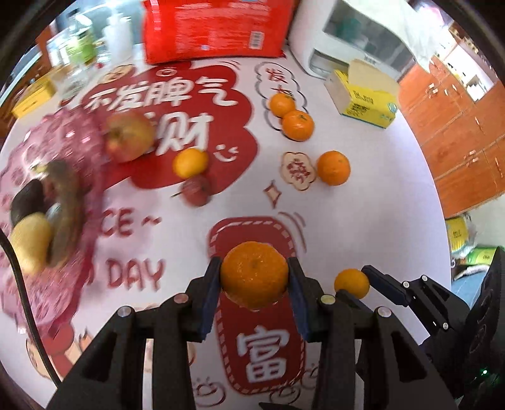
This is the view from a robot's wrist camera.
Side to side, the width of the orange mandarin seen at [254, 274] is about 4 cm.
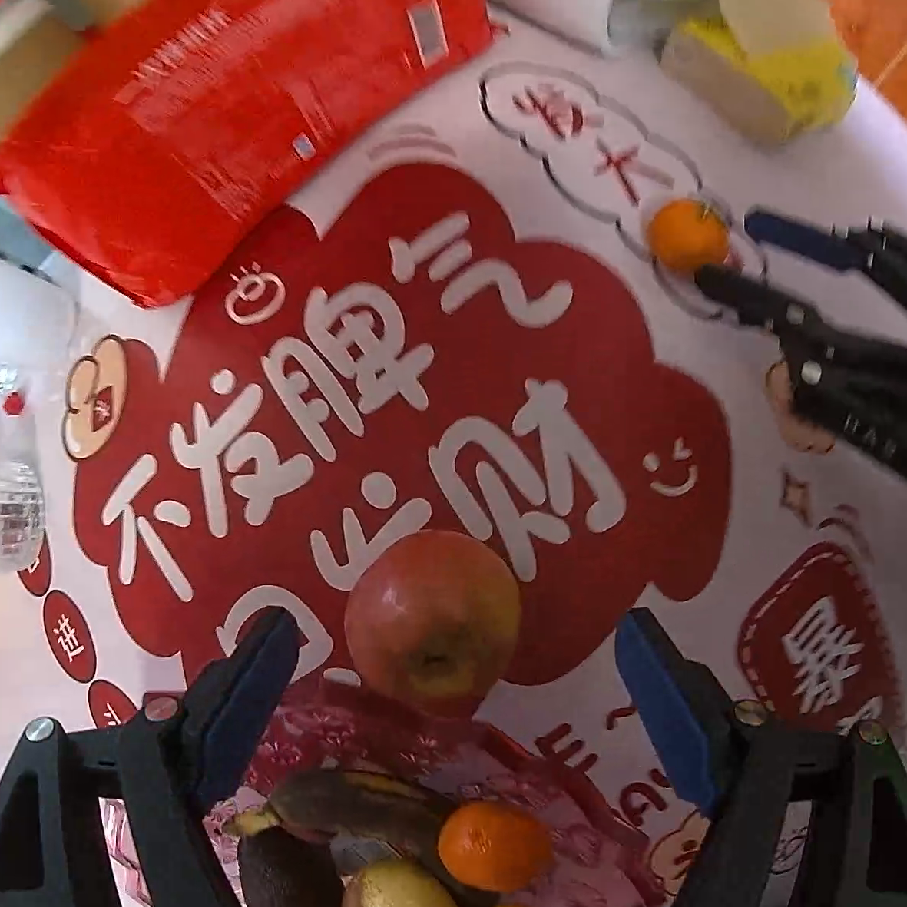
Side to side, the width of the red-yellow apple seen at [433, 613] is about 6 cm.
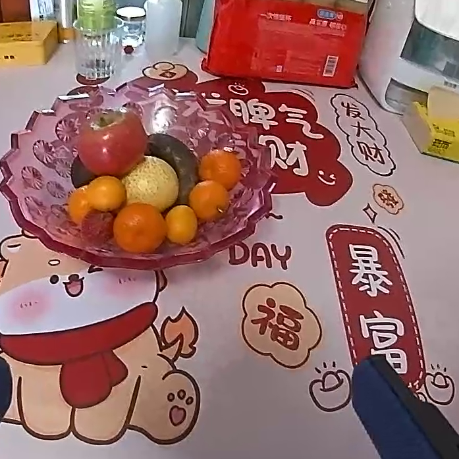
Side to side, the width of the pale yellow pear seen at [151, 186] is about 5 cm.
